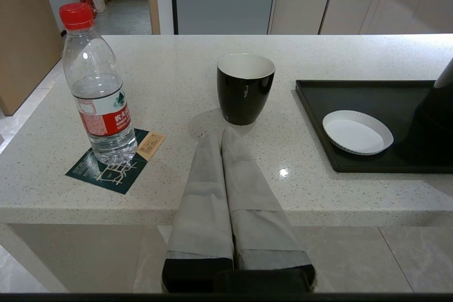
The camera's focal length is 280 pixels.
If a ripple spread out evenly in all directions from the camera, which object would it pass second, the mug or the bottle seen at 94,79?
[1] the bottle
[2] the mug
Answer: 2
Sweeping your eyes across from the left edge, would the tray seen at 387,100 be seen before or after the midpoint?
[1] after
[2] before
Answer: 1
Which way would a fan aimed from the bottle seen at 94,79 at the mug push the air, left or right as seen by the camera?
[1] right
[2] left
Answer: 1
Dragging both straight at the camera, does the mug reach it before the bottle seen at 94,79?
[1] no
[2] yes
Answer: 1
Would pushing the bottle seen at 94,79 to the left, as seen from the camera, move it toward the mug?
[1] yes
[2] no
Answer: 2
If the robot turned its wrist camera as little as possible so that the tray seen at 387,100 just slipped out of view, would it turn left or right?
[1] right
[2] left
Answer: 2
